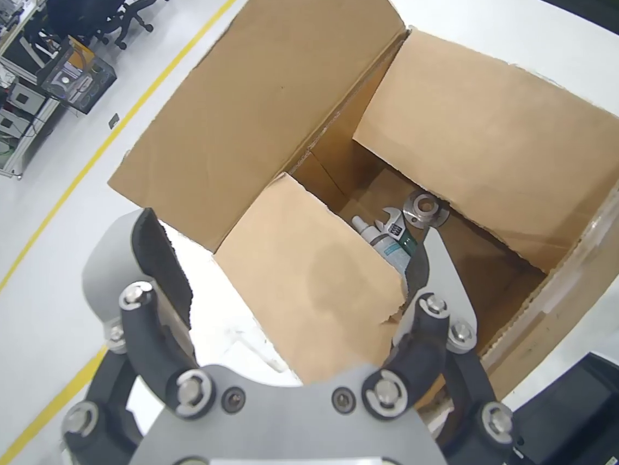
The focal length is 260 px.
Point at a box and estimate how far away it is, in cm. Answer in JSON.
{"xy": [319, 109], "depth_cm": 25.4}
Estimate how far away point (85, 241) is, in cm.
172.8
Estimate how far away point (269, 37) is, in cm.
22.2
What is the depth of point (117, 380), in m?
0.073
